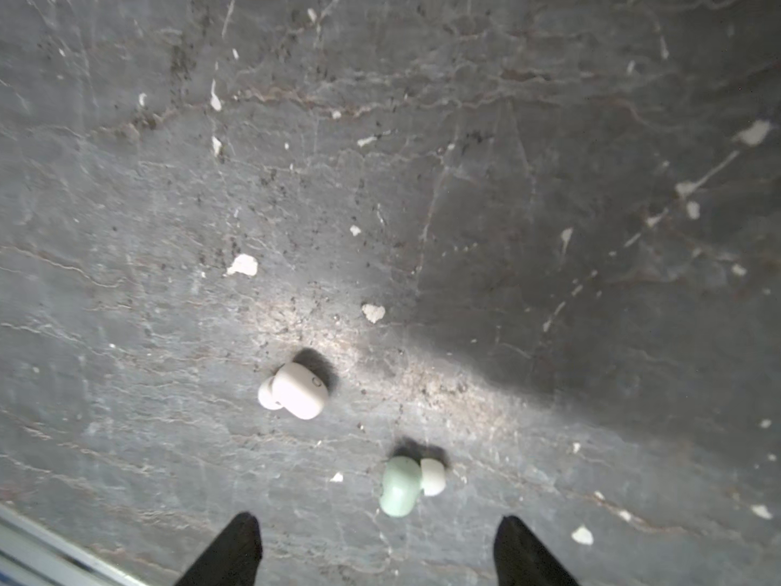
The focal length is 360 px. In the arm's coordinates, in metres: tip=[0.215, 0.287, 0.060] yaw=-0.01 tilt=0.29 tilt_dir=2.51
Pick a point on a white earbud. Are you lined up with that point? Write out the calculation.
White earbud: at (297, 390)
Spot straight below the gripper: (406, 425)
Error right in the picture: about -0.037 m
Error up in the picture: about 0.017 m
Picture right, in the arm's axes = (cos(yaw), sin(yaw)) = (cos(-0.01), sin(-0.01)) = (1.000, -0.010)
Picture up, in the arm's axes = (-sin(yaw), cos(yaw)) = (0.010, 1.000)
Move = error right * picture right + error up * picture up = -0.037 * (1.000, -0.010) + 0.017 * (0.010, 1.000) = (-0.037, 0.017) m
New position = tip + move = (0.215, 0.287) + (-0.037, 0.017) = (0.178, 0.304) m
Length of the move = sqrt((-0.037)^2 + 0.017^2) = 0.041 m
Lined up (within 0.02 m)? 0.041 >= 0.02, so no
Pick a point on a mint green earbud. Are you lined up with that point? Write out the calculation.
Mint green earbud: at (401, 485)
Spot straight below the gripper: (406, 425)
Error right in the picture: about 0.001 m
Error up in the picture: about -0.016 m
Picture right, in the arm's axes = (cos(yaw), sin(yaw)) = (cos(-0.01), sin(-0.01)) = (1.000, -0.010)
Picture up, in the arm's axes = (-sin(yaw), cos(yaw)) = (0.010, 1.000)
Move = error right * picture right + error up * picture up = 0.001 * (1.000, -0.010) + (-0.016) * (0.010, 1.000) = (0.001, -0.016) m
New position = tip + move = (0.215, 0.287) + (0.001, -0.016) = (0.216, 0.271) m
Length of the move = sqrt(0.001^2 + (-0.016)^2) = 0.016 m
Lined up (within 0.02 m)? 0.016 < 0.02, so yes
